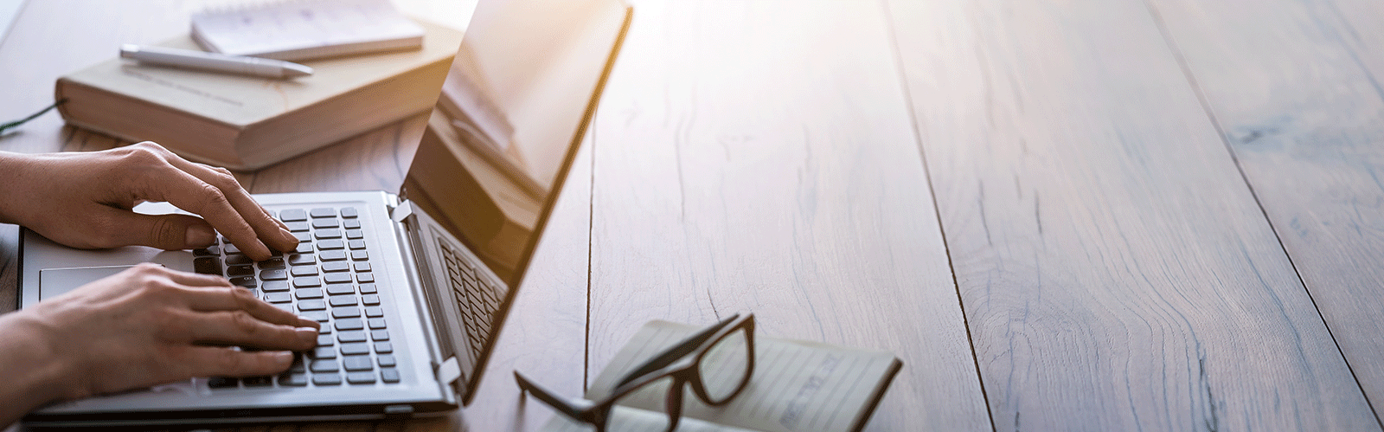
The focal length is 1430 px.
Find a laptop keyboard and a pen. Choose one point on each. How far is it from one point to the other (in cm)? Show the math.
Laptop keyboard: pixel (318, 298), depth ≈ 84.1 cm
Pen: pixel (214, 61), depth ≈ 113.3 cm
Gap across the image ≈ 23.3 cm
Depth gap = 113.3 − 84.1 = 29.2 cm
Straight-line distance = √(gap across the image² + depth gap²) = √(23.3² + 29.2²) = 37.4 cm
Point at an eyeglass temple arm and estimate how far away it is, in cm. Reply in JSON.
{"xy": [675, 352], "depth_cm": 73.2}
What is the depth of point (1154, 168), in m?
1.106
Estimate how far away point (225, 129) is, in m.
1.045
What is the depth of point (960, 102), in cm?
122.6
